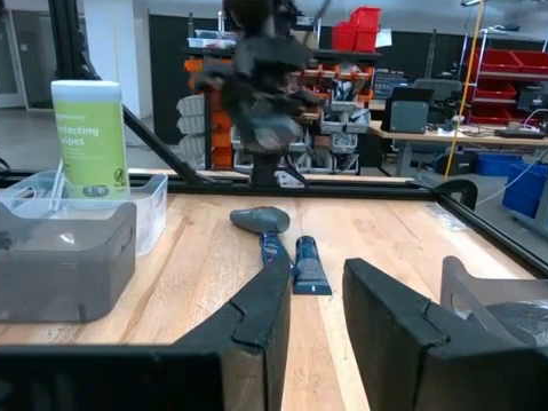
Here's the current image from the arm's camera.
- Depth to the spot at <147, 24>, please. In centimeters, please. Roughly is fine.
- Around 390cm.
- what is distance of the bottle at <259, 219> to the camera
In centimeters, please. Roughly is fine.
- Somewhere near 56cm.
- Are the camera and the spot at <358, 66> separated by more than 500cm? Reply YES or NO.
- NO
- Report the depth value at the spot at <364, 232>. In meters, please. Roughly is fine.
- It's 0.59m away.
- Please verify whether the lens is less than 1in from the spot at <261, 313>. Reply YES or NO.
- NO
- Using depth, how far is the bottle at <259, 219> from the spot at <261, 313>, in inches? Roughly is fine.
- Estimated: 19in.
